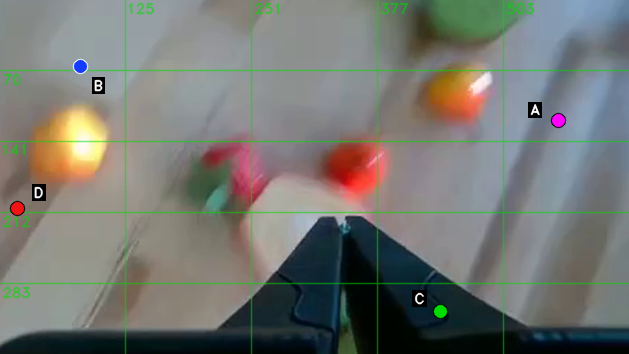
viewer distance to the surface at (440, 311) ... 0.063 metres.
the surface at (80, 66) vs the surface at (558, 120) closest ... The surface at (80, 66).
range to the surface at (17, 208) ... 0.200 metres.
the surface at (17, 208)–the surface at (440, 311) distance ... 0.205 metres.
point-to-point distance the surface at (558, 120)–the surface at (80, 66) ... 0.288 metres.
